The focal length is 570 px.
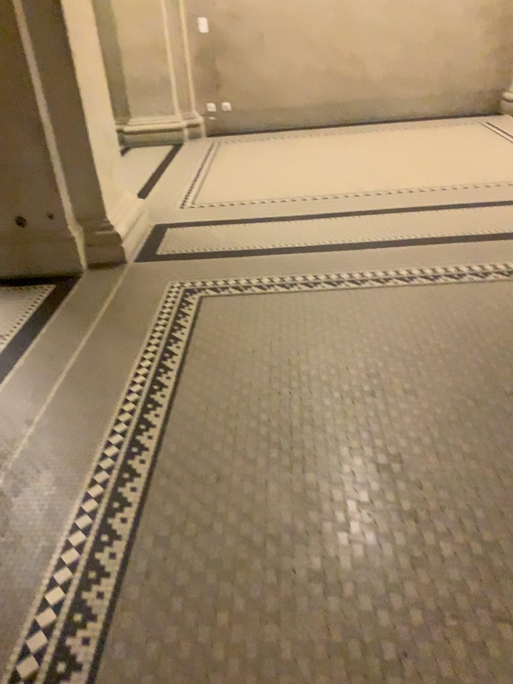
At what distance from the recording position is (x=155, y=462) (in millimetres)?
1890

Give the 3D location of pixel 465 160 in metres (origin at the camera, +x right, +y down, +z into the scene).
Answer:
(1.79, -1.48, 4.82)

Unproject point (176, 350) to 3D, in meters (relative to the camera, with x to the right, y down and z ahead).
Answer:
(-0.35, 0.07, 2.50)

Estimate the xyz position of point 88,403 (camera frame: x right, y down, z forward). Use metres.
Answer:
(-0.65, 0.27, 2.21)

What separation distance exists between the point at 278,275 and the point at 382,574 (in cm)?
193

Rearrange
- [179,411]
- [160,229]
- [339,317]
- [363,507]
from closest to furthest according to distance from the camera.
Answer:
[363,507] < [179,411] < [339,317] < [160,229]

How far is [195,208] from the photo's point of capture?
428 cm

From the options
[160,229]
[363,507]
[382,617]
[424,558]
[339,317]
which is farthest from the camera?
[160,229]

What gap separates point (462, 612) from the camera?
135cm

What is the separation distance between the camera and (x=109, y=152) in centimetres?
361

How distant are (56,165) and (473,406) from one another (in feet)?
8.38

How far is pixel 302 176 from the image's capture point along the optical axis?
4754 mm

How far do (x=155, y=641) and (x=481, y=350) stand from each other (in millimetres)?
1665

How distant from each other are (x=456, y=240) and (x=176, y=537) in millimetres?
2540

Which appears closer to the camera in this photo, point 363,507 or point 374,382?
point 363,507

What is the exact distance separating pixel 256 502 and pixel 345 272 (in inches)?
66.8

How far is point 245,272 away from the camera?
3189mm

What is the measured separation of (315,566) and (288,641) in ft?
0.71

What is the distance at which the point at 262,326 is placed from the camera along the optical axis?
264cm

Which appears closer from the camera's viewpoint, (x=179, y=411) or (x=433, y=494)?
(x=433, y=494)

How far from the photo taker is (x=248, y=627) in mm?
1355

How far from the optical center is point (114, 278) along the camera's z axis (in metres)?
3.26
